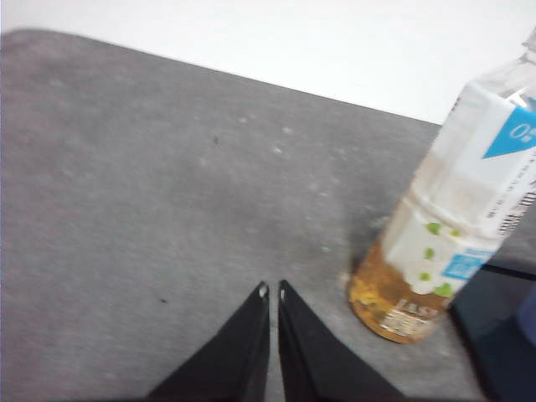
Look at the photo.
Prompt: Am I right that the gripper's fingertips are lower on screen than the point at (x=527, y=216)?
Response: Yes.

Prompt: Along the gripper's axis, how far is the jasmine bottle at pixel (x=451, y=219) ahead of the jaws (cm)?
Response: Roughly 9.1 cm.

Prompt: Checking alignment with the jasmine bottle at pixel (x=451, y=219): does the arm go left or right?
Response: Right.

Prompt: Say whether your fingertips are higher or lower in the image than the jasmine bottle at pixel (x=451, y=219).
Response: Lower.

